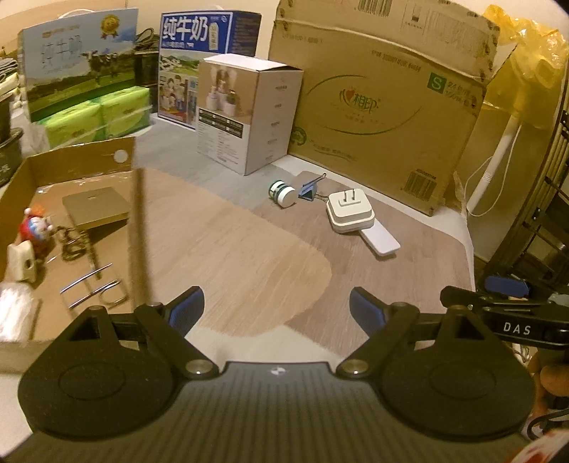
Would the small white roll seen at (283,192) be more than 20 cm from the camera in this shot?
Yes
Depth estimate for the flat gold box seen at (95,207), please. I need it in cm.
28.6
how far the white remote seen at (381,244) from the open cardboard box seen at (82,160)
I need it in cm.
48.1
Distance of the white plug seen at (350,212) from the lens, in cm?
35.4
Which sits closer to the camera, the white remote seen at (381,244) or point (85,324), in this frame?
point (85,324)
